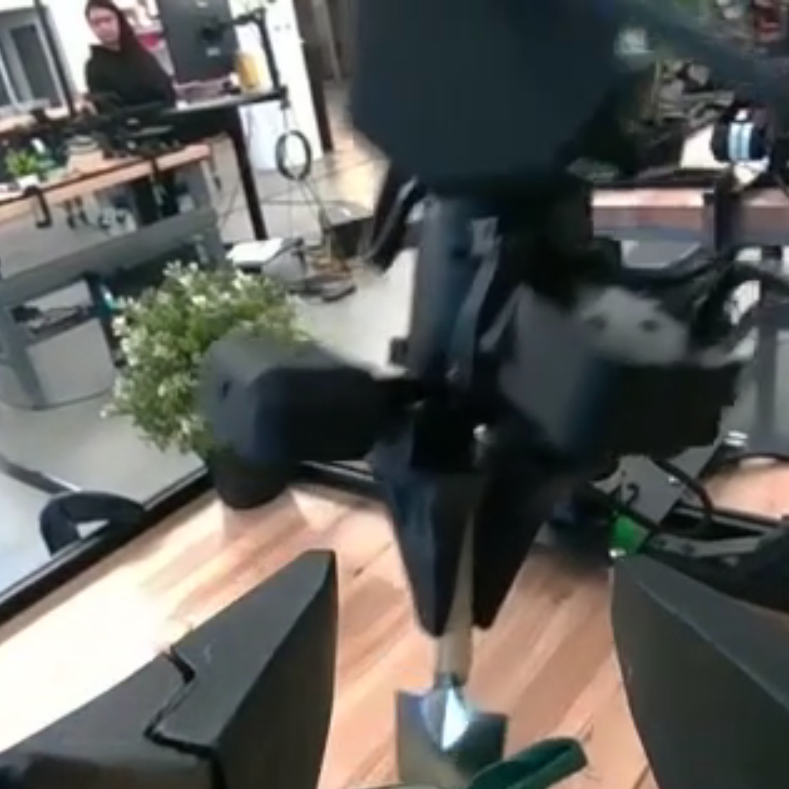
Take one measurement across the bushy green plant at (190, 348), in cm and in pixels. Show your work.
True size ≈ 15.4 cm
Opposite edges: (133, 418), (249, 277)
Apparent size = √((249 - 133)² + (418 - 277)²) = 183 px
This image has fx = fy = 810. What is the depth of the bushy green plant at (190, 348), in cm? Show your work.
Distance from the camera = focal length × true size / apparent size = 810 × 15.4 / 183 = 68.2 cm
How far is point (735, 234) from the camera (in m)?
1.469
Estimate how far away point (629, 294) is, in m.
0.238
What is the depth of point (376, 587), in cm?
62.9
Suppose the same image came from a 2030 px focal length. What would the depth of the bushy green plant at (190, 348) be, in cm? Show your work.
Distance from the camera = focal length × true size / apparent size = 2030 × 15.4 / 183 = 170.8 cm
